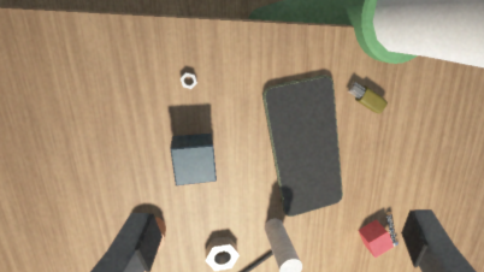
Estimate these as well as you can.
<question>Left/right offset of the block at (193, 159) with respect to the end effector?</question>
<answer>left: 8.1 cm</answer>
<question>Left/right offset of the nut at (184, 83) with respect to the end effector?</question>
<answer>left: 8.8 cm</answer>
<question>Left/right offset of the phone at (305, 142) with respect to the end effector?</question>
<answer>right: 2.4 cm</answer>
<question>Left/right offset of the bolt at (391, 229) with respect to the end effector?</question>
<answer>right: 14.6 cm</answer>
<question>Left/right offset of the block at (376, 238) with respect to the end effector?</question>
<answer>right: 11.6 cm</answer>
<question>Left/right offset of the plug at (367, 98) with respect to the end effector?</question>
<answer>right: 9.2 cm</answer>
